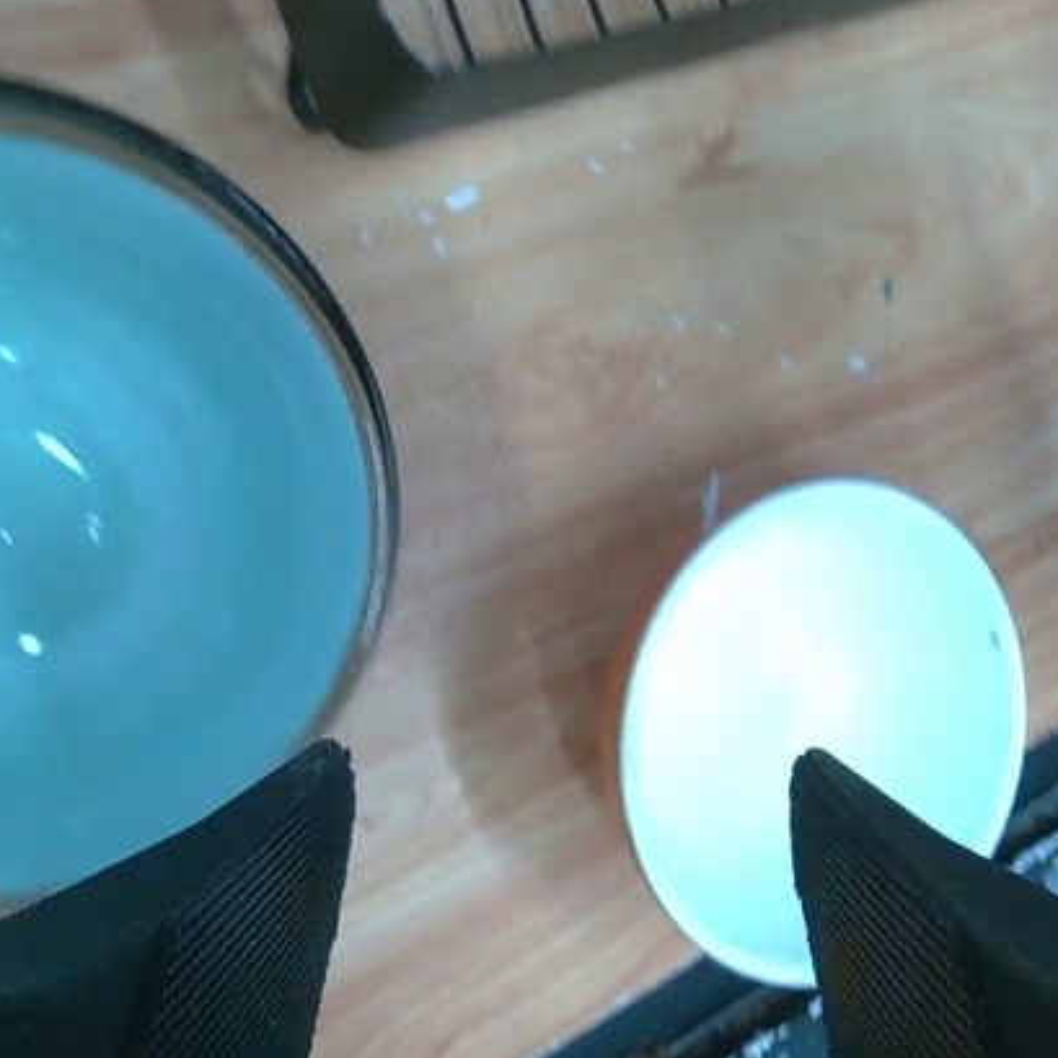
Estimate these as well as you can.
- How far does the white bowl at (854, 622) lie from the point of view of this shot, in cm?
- approximately 28.9 cm
